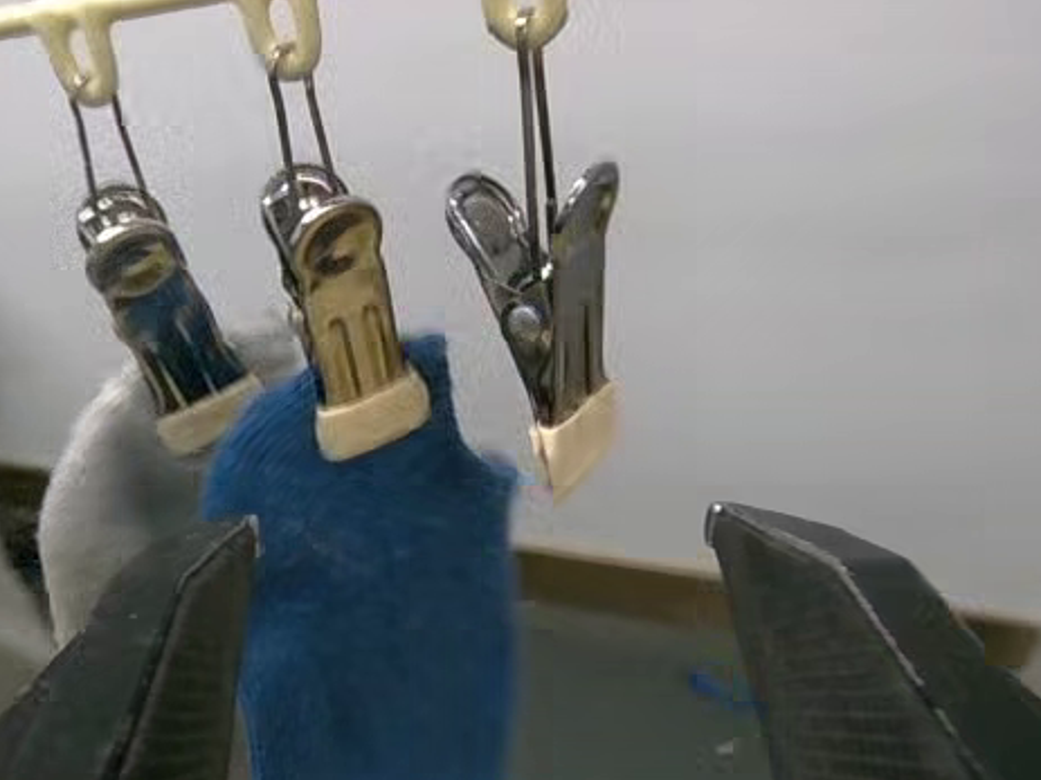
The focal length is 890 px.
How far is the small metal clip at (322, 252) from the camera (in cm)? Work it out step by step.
Real span ≈ 1.8 cm
Opposite edges: (283, 263), (381, 238)
Span in the image = sqrt((381 - 283)^2 + (263 - 238)^2) = 101 px
Distance = focal length * real span / span in the image = 890 * 1.8 / 101 = 15.9 cm
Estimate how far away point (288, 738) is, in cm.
16.9
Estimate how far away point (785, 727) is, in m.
0.085
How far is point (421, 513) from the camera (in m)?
0.177
